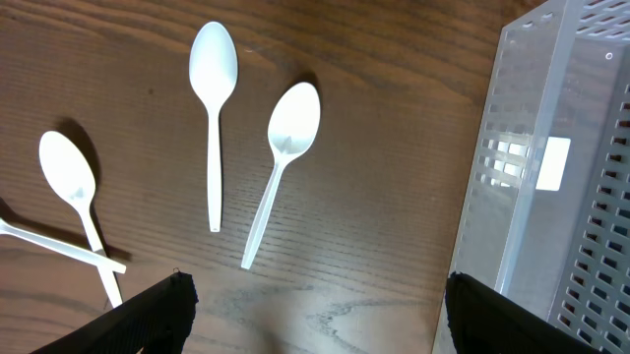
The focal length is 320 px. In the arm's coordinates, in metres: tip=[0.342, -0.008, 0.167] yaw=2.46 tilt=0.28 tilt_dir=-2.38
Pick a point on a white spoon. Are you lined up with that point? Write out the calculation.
White spoon: pixel (69, 175)
Where the gripper would land: (308, 179)
Offset right in the image ≈ -0.194 m
Offset up in the image ≈ 0.004 m
Image right, in the arm's axes = (cos(yaw), sin(yaw)) = (cos(2.46), sin(2.46)) = (-0.777, 0.630)
Image up, in the arm's axes = (-sin(yaw), cos(yaw)) = (-0.630, -0.777)
Move = offset right × image right + offset up × image up = -0.194 × (-0.777, 0.630) + 0.004 × (-0.630, -0.777) = (0.148, -0.125) m
Target = tip + move = (0.342, -0.008) + (0.148, -0.125) = (0.490, -0.133) m
Length of the move = √(0.148² + (-0.125)²) = 0.194 m
Lined up (within 0.02 m)? 0.194 ≥ 0.02, so no
